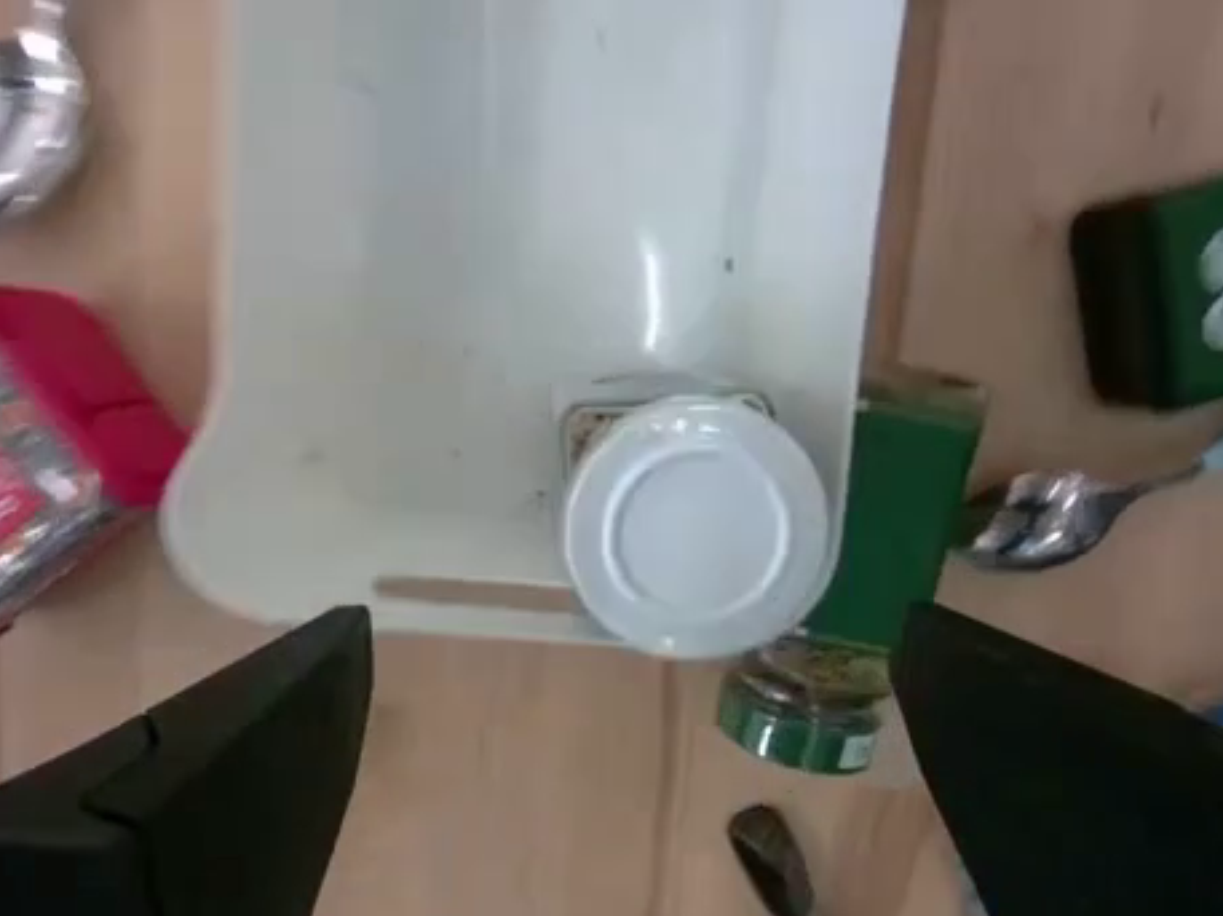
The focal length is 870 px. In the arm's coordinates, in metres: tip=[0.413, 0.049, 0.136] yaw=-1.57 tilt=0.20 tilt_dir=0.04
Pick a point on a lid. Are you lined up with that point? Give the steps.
Lid: at (694, 518)
Going straight down, the gripper lands at: (619, 570)
Gap right in the image ~ 0.013 m
Gap up in the image ~ 0.008 m
Image right, in the arm's axes = (cos(yaw), sin(yaw)) = (cos(-1.57), sin(-1.57)) = (0.001, -1.000)
Image up, in the arm's axes = (-sin(yaw), cos(yaw)) = (1.000, 0.001)
Move = gap right * image right + gap up * image up = 0.013 * (0.001, -1.000) + 0.008 * (1.000, 0.001) = (0.008, -0.013) m
Target = tip + move = (0.413, 0.049) + (0.008, -0.013) = (0.421, 0.036) m
Distance to move = sqrt(0.008**2 + (-0.013)**2) = 0.015 m
Lined up (within 0.02 m)? 0.015 < 0.02, so yes
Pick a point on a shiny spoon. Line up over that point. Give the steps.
Shiny spoon: at (1039, 520)
Going straight down, the gripper lands at: (619, 570)
Gap right in the image ~ 0.126 m
Gap up in the image ~ -0.011 m, after correcting for the viewing angle (in raw pixels, the point is above the landing spot)
Image right, in the arm's axes = (cos(yaw), sin(yaw)) = (cos(-1.57), sin(-1.57)) = (0.001, -1.000)
Image up, in the arm's axes = (-sin(yaw), cos(yaw)) = (1.000, 0.001)
Move = gap right * image right + gap up * image up = 0.126 * (0.001, -1.000) + (-0.011) * (1.000, 0.001) = (-0.011, -0.126) m
Target = tip + move = (0.413, 0.049) + (-0.011, -0.126) = (0.402, -0.077) m
Distance to move = sqrt((-0.011)**2 + (-0.126)**2) = 0.126 m
Lined up before the move (within 0.02 m)? 0.126 >= 0.02, so no
